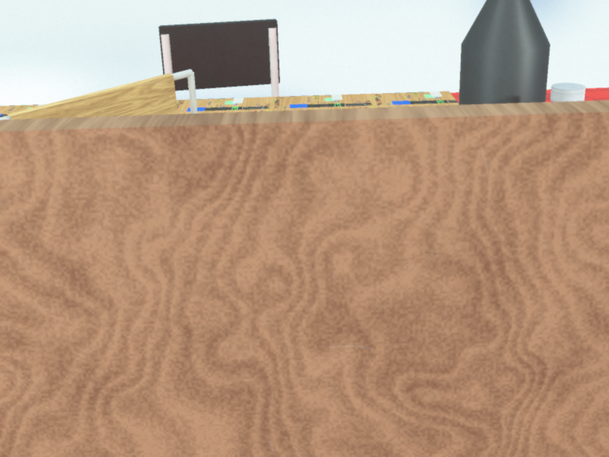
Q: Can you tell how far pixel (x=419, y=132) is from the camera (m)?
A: 0.333
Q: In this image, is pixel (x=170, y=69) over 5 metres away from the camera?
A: no
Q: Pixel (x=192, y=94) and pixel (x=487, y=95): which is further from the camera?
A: pixel (x=192, y=94)
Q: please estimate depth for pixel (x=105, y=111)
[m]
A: 0.862
